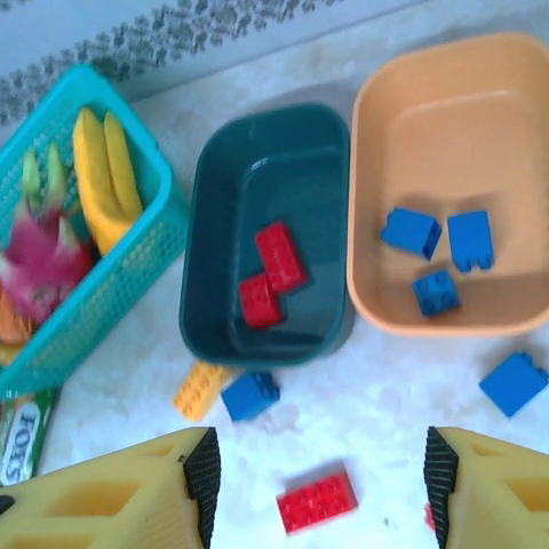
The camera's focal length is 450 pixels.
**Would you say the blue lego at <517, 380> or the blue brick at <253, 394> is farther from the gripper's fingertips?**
the blue brick

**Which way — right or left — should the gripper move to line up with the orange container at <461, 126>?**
right

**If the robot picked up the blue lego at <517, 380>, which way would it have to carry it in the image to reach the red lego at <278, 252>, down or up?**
up

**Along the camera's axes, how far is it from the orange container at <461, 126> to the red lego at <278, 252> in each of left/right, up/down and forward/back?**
left by 17.3 centimetres; down by 11.6 centimetres; forward by 2.6 centimetres

